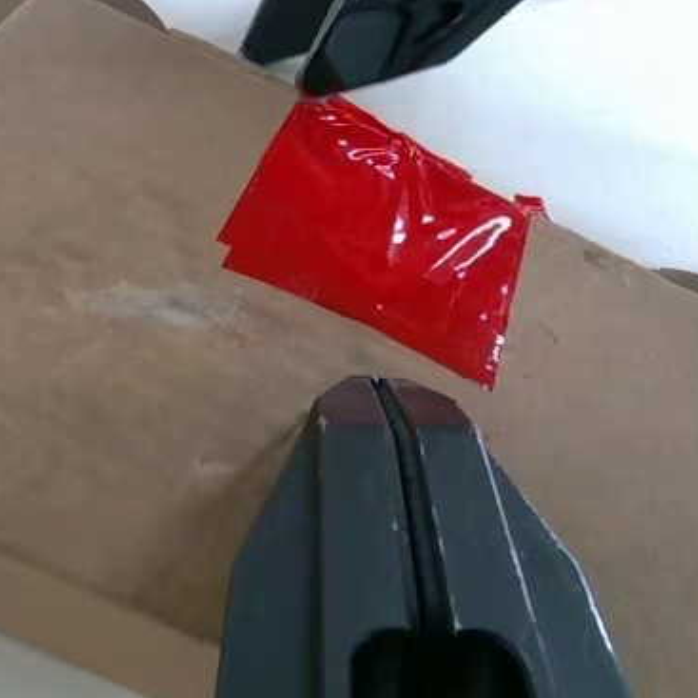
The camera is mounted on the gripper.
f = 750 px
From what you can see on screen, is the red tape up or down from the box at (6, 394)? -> Up.
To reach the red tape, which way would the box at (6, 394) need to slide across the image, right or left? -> Right.
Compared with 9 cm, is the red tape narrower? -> Yes.
